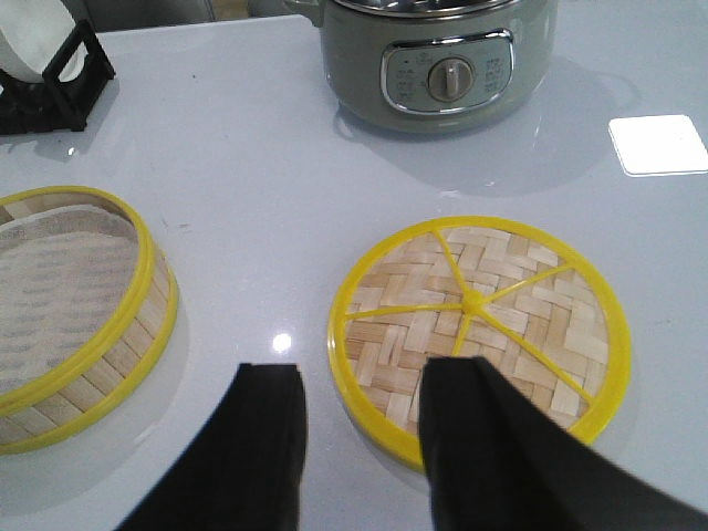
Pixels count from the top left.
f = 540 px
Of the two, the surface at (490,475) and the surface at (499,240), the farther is the surface at (499,240).
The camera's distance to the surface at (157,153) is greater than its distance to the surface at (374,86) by 90 mm.
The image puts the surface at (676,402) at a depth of 374 mm.
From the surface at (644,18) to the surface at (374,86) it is 381 mm.
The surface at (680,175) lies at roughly 500 mm from the camera.
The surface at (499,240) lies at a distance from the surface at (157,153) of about 388 mm.
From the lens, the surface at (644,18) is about 662 mm away.
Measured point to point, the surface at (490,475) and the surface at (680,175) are 517 mm apart.
